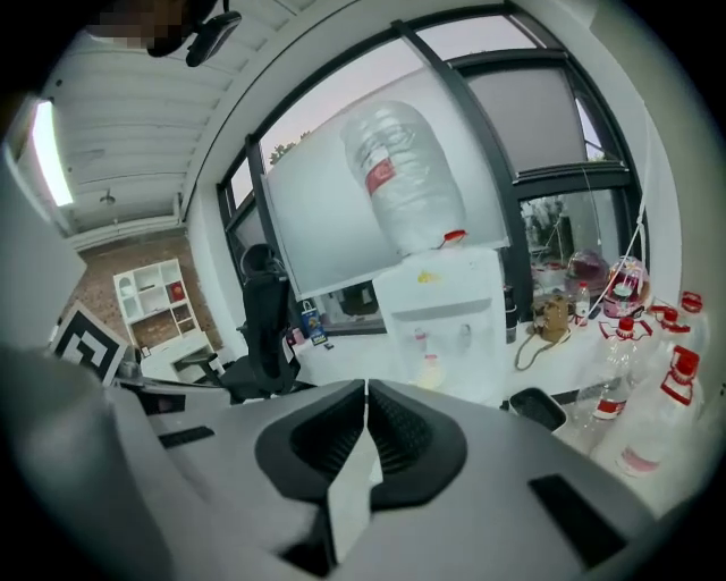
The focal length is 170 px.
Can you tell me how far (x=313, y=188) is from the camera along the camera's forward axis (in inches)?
43.79

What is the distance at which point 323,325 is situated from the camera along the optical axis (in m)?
1.574

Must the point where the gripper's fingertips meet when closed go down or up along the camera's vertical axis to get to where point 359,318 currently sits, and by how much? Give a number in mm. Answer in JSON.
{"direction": "down", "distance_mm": 145}

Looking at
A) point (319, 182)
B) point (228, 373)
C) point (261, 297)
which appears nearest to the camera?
point (261, 297)

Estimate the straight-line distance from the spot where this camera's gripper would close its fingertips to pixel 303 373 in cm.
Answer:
139.2

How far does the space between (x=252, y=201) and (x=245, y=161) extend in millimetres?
621

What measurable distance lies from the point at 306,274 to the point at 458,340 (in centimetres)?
128.3

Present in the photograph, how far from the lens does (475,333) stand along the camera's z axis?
0.379 meters

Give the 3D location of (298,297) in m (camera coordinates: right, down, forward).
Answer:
(-0.617, 0.027, 1.503)

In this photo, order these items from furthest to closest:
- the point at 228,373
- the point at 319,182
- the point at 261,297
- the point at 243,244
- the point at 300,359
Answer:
the point at 243,244 → the point at 300,359 → the point at 319,182 → the point at 228,373 → the point at 261,297

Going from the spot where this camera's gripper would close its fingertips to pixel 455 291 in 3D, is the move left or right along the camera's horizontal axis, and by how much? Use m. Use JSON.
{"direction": "right", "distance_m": 0.200}

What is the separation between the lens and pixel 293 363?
0.987 m

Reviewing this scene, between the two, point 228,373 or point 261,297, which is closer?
point 261,297

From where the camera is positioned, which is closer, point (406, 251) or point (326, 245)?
point (406, 251)

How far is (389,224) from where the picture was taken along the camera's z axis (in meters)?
0.438

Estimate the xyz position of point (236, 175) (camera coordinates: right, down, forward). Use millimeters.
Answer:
(-1553, -1431, 1508)

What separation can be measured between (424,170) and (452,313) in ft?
1.144

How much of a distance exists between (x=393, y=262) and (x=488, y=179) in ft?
2.315

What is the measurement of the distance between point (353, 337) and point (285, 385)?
1.861 ft

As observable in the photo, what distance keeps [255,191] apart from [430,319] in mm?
1764

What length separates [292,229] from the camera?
1.327m

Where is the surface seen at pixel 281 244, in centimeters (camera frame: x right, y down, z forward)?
(-75.8, -45.2, 141.2)

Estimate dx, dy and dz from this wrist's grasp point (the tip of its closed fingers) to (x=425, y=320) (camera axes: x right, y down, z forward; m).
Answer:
(0.162, 0.014, 0.326)

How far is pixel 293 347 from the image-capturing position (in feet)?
4.540

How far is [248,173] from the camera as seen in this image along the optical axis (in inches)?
54.85

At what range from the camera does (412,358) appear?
47.8cm

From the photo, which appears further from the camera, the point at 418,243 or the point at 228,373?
the point at 228,373
